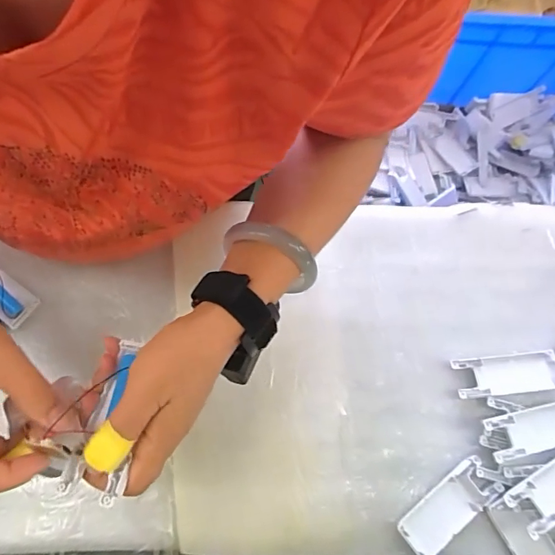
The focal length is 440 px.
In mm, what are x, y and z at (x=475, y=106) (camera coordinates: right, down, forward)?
(355, -309, 856)

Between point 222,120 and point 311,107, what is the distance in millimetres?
44

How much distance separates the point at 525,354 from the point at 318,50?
426mm

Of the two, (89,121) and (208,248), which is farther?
(208,248)

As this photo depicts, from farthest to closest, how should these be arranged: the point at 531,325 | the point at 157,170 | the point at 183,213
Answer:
the point at 531,325 > the point at 183,213 > the point at 157,170

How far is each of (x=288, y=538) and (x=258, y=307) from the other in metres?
0.245

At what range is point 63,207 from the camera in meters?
0.274

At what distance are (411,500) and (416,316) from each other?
182 millimetres

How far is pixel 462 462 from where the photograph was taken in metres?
0.446

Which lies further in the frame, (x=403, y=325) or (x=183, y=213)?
(x=403, y=325)

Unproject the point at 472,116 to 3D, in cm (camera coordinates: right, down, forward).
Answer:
(34.7, -29.0, 84.9)

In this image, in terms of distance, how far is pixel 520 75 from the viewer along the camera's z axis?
33.30 inches

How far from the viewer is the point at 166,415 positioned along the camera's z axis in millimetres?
255

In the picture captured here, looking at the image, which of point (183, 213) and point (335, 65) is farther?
point (183, 213)

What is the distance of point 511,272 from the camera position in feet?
1.720

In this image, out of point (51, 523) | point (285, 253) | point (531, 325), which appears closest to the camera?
point (285, 253)

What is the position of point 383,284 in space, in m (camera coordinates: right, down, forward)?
(0.113, 0.009, 0.492)

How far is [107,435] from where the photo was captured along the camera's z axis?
0.809 ft

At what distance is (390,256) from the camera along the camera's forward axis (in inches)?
19.83

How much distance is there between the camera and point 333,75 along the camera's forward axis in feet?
0.635

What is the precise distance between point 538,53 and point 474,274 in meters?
0.532

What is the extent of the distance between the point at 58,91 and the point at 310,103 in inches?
4.54

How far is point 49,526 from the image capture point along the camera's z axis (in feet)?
1.249
